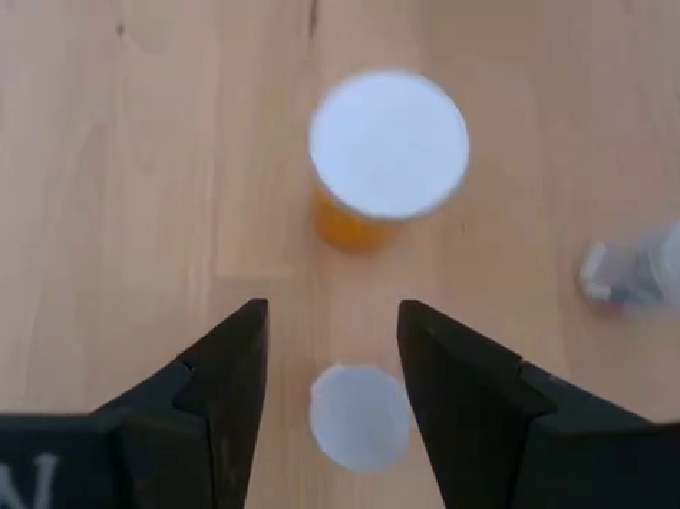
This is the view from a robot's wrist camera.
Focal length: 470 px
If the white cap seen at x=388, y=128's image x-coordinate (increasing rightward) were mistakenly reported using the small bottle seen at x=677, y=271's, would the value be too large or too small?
too large
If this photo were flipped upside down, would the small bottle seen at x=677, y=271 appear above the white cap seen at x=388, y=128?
yes
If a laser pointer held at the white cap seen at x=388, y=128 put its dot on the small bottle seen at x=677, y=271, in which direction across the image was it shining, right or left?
right
